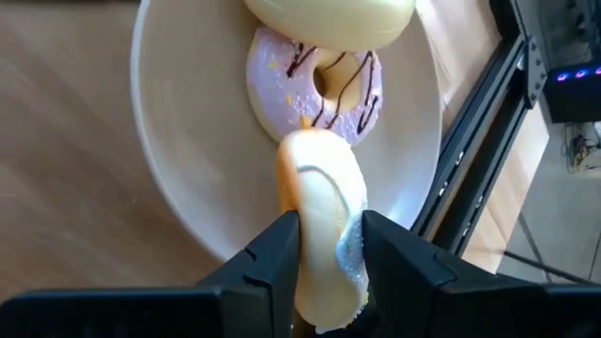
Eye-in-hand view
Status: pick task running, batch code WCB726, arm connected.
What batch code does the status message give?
The batch code is WCB726.
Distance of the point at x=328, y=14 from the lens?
12.2 cm.
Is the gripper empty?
No, it's holding something.
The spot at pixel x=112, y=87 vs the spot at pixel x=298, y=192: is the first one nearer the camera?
No.
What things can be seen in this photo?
There is a purple donut with dark stripes, two cream-colored items that look like donuts or pastries, a large round dish, a black gripper, a wooden surface and a black metal frame.
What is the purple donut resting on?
The purple donut is on the large round dish.
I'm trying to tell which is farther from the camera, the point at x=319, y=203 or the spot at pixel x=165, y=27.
The spot at pixel x=165, y=27.
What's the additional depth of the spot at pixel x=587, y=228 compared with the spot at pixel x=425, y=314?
300.0 cm.
